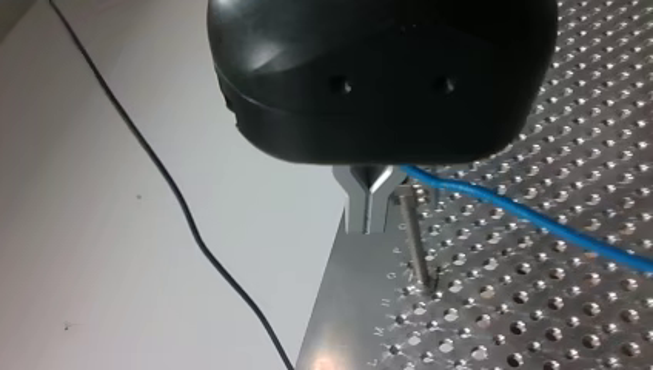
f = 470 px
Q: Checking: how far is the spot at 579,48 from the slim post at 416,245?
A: about 0.256 metres
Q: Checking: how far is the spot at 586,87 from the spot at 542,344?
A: about 0.213 metres
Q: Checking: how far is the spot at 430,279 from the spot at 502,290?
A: about 0.046 metres
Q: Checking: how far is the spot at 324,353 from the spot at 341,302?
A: about 0.036 metres
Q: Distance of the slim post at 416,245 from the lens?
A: about 0.271 metres
